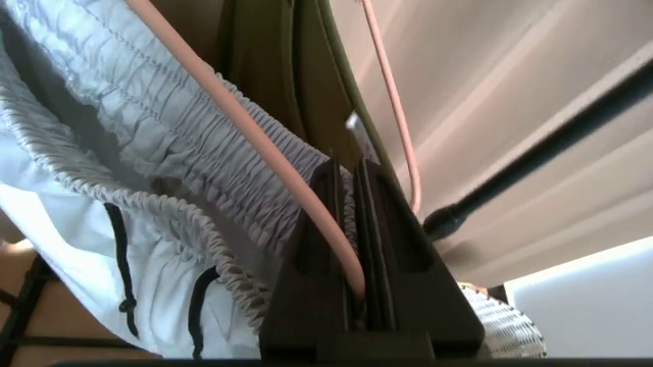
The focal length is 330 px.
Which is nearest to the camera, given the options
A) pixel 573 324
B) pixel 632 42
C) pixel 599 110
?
pixel 599 110

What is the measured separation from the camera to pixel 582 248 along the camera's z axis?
1.000 m

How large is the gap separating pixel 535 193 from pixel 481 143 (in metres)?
0.249

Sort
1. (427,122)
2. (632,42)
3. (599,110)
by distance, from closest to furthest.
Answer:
(599,110)
(632,42)
(427,122)

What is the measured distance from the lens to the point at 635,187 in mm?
705

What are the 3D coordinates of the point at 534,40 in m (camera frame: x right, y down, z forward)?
(0.253, -0.177, 0.404)

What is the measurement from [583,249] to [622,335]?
0.245 meters

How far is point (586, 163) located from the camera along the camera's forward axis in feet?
2.048

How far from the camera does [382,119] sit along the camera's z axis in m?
0.582

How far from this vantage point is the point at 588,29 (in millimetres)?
384

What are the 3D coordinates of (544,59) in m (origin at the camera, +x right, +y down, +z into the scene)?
(0.279, -0.161, 0.425)

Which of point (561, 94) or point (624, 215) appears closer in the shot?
point (561, 94)

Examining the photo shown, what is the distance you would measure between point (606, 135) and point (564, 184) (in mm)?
163

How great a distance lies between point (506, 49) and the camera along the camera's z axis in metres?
0.419

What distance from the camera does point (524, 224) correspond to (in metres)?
0.877

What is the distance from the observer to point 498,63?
0.437 m

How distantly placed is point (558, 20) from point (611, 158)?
37.0 cm

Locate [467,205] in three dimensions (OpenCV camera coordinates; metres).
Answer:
(0.163, 0.024, 0.384)

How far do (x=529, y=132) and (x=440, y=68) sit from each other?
20.3cm

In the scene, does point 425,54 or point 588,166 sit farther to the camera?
point 588,166

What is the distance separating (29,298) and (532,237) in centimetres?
139.7

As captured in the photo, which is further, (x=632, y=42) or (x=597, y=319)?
(x=597, y=319)

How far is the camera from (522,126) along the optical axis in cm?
53.4
